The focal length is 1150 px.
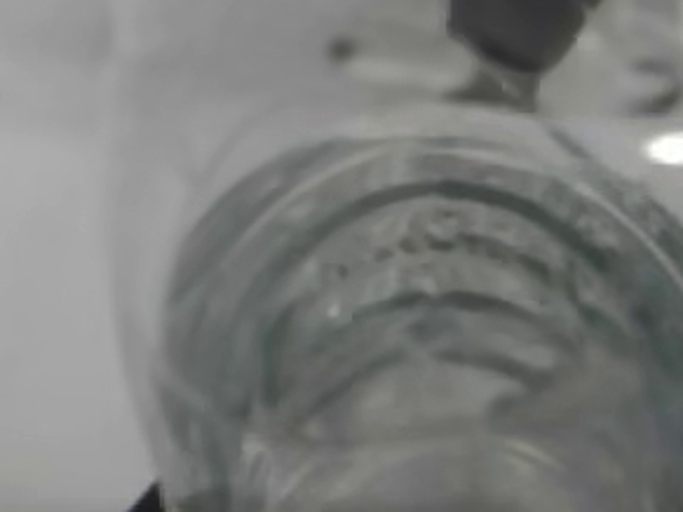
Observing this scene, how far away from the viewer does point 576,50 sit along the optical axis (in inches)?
11.16

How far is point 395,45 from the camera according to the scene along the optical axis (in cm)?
28.1

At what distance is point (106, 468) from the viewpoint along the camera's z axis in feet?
0.635

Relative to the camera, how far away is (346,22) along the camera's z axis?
287 mm

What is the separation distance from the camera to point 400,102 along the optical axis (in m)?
0.263

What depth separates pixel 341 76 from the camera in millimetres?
272

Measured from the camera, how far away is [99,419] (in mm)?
201
